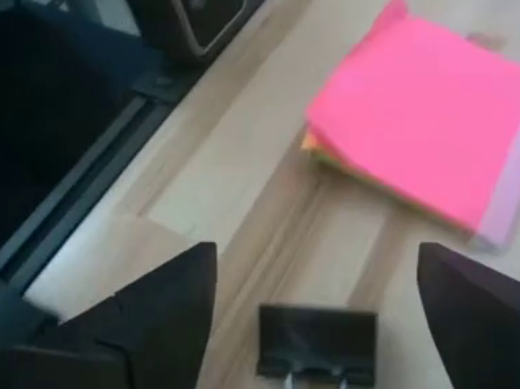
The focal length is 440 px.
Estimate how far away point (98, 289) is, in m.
0.14
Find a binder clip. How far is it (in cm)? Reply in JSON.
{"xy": [319, 342], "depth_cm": 12.0}
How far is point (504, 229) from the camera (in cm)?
13.9
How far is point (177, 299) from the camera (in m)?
0.08
